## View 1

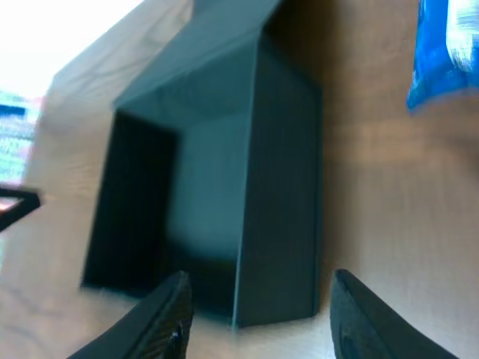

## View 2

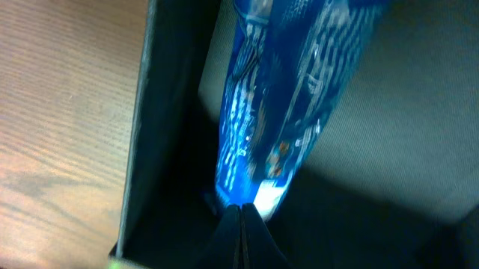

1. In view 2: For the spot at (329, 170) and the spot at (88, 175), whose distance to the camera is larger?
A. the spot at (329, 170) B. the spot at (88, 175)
B
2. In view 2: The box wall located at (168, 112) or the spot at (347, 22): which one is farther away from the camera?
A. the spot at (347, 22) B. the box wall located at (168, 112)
B
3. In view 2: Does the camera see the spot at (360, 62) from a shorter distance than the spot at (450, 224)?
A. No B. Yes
B
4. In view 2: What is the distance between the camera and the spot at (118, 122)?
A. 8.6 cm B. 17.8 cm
B
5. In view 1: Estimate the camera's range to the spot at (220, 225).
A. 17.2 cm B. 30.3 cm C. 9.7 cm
B
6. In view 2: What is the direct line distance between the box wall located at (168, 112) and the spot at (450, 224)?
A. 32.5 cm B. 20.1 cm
B
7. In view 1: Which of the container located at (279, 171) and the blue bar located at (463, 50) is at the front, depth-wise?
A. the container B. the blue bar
B
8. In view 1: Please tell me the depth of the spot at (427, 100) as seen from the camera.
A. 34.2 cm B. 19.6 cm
B
